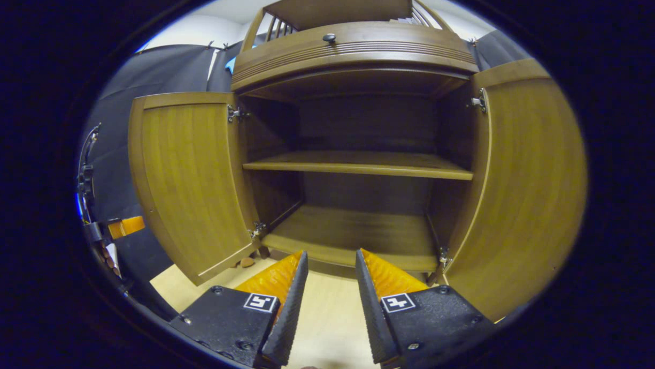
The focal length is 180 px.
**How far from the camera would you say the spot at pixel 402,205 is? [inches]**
24.2

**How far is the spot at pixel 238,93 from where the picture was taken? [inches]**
12.5

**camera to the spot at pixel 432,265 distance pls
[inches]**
13.8

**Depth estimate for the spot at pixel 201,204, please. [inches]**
11.9

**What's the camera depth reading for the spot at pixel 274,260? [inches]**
21.5

